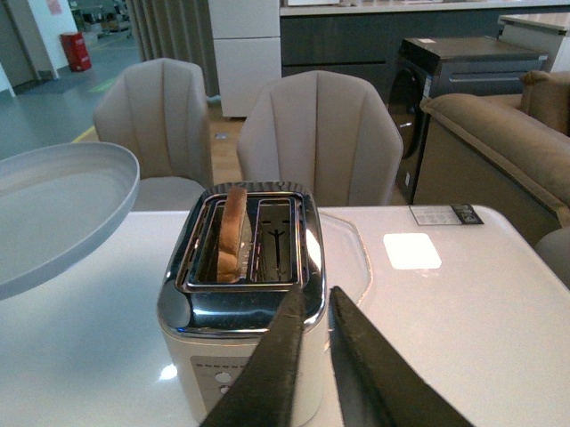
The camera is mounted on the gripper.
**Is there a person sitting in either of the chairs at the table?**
No, the chairs are empty.

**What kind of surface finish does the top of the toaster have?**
It has a shiny, mirror-like metallic finish.

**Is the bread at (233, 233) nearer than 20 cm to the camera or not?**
No

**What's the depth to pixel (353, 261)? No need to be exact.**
Around 62 cm

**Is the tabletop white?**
Yes, it is white.

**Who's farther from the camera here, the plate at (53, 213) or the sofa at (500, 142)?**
The sofa

